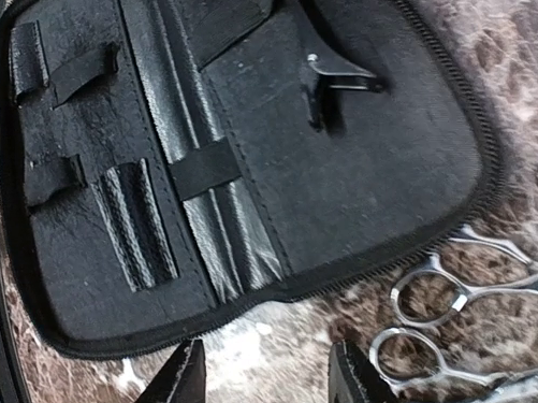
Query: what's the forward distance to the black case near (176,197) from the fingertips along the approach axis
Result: Roughly 7.0 centimetres ahead of the tips.
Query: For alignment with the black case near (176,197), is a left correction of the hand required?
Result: yep
